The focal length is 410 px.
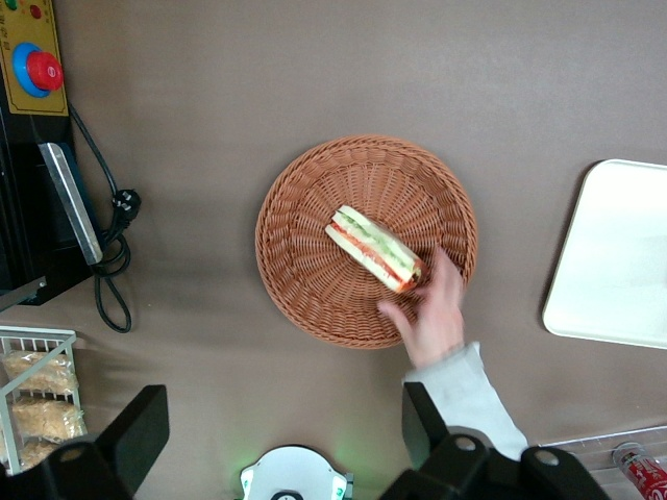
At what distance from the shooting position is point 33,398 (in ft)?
2.158

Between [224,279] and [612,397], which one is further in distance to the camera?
[612,397]

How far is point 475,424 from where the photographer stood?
0.437m

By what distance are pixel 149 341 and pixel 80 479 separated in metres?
0.624

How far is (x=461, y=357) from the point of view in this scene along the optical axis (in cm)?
46.5

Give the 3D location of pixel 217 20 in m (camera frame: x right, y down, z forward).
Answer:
(-0.151, -0.299, 0.510)

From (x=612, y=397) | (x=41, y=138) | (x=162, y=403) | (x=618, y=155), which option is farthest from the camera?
(x=612, y=397)

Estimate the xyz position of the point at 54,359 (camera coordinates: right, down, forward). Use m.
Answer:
(-0.441, 0.164, 0.629)

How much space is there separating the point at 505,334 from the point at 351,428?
0.302 meters

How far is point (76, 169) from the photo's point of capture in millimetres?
538

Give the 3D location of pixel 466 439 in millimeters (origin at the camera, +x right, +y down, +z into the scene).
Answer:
(34, 49, 107)

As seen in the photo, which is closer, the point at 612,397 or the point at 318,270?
the point at 318,270

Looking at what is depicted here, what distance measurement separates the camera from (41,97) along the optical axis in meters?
0.485

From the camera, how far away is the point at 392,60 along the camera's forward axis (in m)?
0.517

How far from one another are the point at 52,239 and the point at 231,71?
32.8 centimetres

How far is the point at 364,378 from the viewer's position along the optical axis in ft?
2.174

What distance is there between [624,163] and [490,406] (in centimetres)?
37.7

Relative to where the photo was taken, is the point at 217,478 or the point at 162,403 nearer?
the point at 162,403

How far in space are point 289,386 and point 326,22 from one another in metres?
0.543

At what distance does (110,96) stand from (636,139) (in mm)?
707

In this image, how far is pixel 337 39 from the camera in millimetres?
512

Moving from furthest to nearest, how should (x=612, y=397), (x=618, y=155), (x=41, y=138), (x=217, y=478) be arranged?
1. (x=217, y=478)
2. (x=612, y=397)
3. (x=618, y=155)
4. (x=41, y=138)

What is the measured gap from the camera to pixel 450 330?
1.596ft
